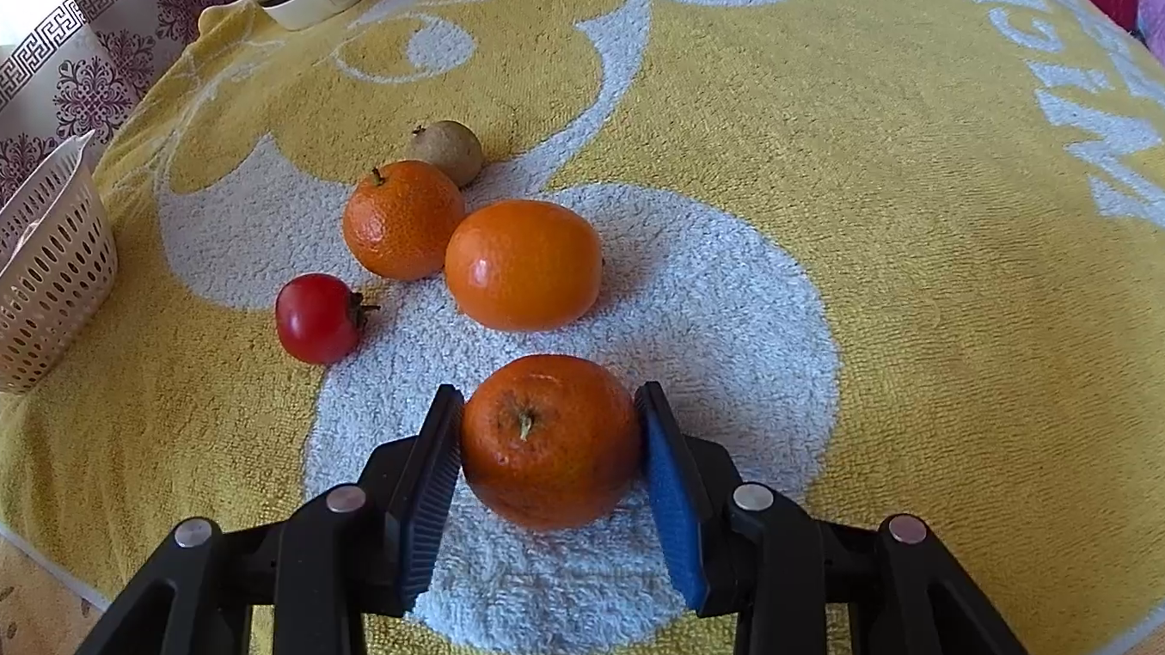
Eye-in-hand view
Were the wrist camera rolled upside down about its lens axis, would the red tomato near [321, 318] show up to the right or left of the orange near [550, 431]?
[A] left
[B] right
B

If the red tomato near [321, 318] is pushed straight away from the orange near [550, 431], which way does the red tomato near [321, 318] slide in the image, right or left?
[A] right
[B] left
B

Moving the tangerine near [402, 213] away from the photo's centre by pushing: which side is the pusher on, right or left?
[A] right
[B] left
A

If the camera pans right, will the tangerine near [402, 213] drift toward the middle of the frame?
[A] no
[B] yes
A

